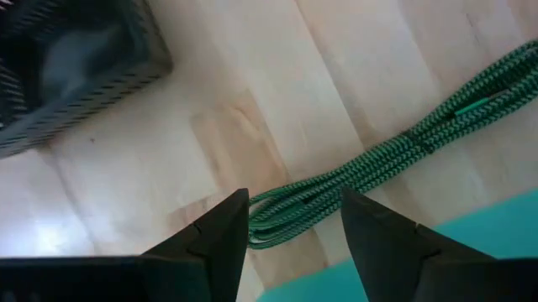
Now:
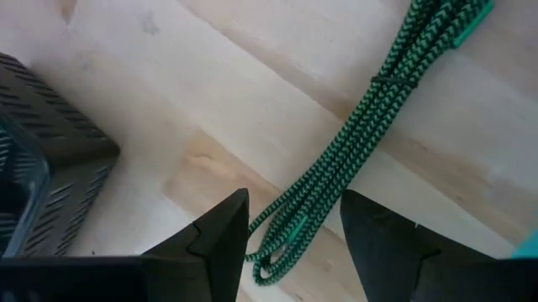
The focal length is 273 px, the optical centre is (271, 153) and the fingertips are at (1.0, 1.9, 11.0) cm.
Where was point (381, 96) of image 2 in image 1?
[405, 148]
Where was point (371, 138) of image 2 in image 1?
[381, 177]
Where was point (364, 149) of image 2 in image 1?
[372, 182]
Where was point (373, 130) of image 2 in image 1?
[385, 172]
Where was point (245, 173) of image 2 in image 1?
[268, 143]
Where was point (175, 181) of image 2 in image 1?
[205, 118]
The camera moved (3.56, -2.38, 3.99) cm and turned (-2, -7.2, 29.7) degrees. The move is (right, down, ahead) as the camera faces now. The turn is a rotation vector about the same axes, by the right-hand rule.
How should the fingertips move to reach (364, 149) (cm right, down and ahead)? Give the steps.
In image 1: (372, 182)
Lens distortion: small
Without the rotation = (372, 182) rotated by (2, 7.2, -29.7) degrees = (410, 108)
Parallax in x = 410 - 364 = 46 px
Pixels from centre = 410 - 271 = 139 px
Depth = (focal length * move right - pixels from centre * move ahead) / parallax = (273 * 3.56 - 139 * 3.99) / 46 = (971.88 - 554.61) / 46 = 417.27 / 46 = 9.1 cm
Right of the camera = (x - centre x) * depth / focal length = (364 - 271) * 9.1 / 273 = 3.1 cm
Down from the camera = (y - centre y) * depth / focal length = (149 - 153) * 9.1 / 273 = -0.1 cm
Offset = (right, down, depth) - fingertips = (3.1, -0.1, 9.1) - (1.0, 1.9, 11.0) = (2.1, -2.0, -1.9) cm
Would the fingertips close on that exact spot? no
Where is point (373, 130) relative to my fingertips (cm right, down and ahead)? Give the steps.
In image 1: (385, 172)
Lens distortion: small
Without the rotation = (385, 172) rotated by (2, 7.2, -29.7) degrees = (418, 92)
Parallax in x = 418 - 373 = 45 px
Pixels from centre = 418 - 271 = 147 px
Depth = (focal length * move right - pixels from centre * move ahead) / parallax = (273 * 3.56 - 147 * 3.99) / 45 = (971.88 - 586.53) / 45 = 385.35 / 45 = 8.6 cm
Right of the camera = (x - centre x) * depth / focal length = (373 - 271) * 8.6 / 273 = 3.2 cm
Down from the camera = (y - centre y) * depth / focal length = (130 - 153) * 8.6 / 273 = -0.7 cm
Offset = (right, down, depth) - fingertips = (3.2, -0.7, 8.6) - (1.0, 1.9, 11.0) = (2.2, -2.6, -2.4) cm
Would the fingertips close on that exact spot? no
